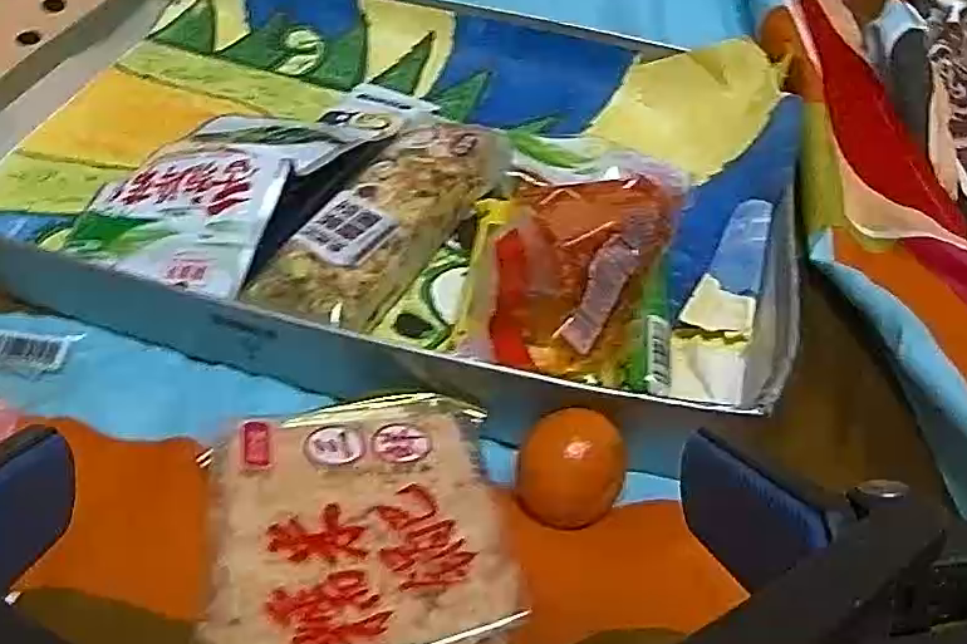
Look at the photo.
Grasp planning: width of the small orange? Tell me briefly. I'd estimate 3.1 cm.
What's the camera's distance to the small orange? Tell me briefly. That's 25.2 cm.
